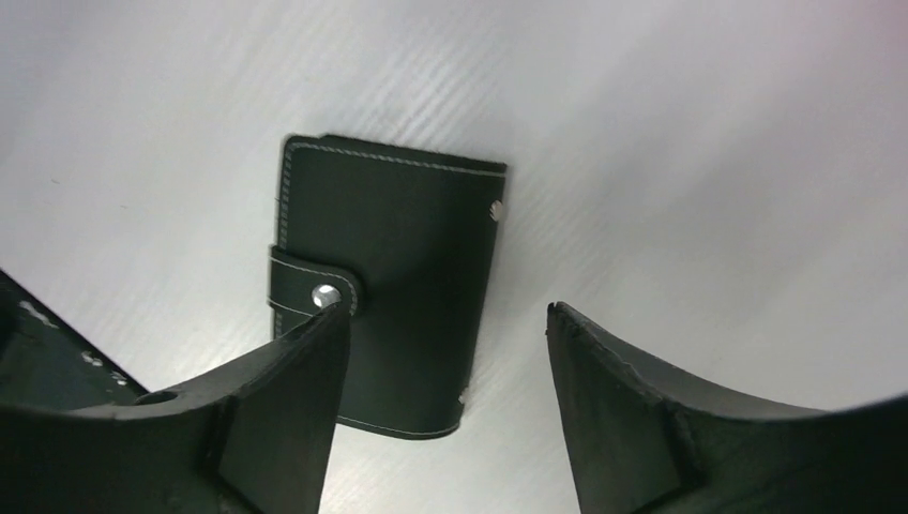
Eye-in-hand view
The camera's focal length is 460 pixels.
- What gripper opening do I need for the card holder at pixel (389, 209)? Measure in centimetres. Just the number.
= 7.5
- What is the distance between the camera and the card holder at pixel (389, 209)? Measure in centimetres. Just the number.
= 15.4
